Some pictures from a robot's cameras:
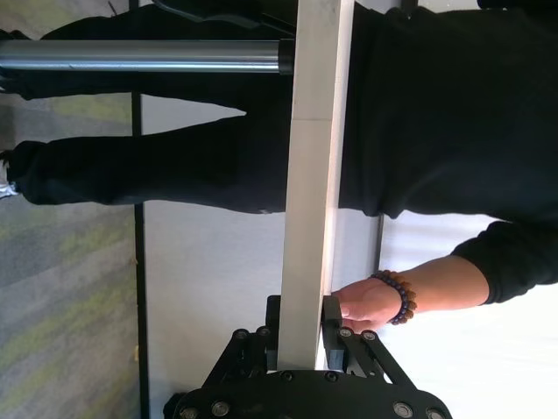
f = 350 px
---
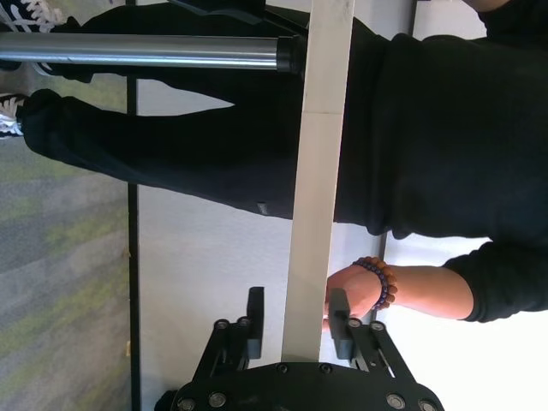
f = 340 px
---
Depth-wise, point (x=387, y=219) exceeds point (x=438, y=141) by 10 centimeters.
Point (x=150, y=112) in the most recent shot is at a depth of 129 centimeters.
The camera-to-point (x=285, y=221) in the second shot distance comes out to 125 centimeters.
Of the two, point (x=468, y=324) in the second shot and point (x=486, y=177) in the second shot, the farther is point (x=468, y=324) in the second shot.
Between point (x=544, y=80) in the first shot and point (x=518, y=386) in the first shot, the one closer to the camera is point (x=544, y=80) in the first shot.
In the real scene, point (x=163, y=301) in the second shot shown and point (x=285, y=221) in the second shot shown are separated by 62 centimeters, point to point.
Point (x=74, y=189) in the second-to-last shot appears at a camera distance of 72 centimeters.
